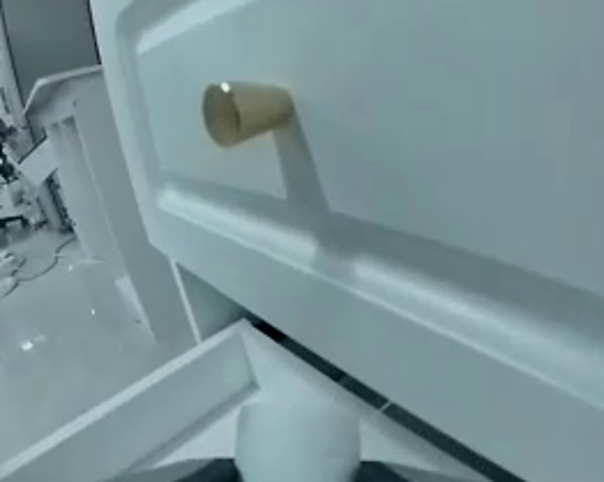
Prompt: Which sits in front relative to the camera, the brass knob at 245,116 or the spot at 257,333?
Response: the brass knob at 245,116

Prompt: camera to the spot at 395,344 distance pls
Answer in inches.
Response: approx. 4.8 inches

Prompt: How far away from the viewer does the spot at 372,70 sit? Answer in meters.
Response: approx. 0.099 meters

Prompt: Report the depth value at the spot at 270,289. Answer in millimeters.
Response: approx. 169 millimeters

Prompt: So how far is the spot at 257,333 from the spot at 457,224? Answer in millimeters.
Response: approx. 265 millimeters

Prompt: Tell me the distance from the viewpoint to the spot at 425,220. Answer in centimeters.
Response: approx. 10.4 centimeters

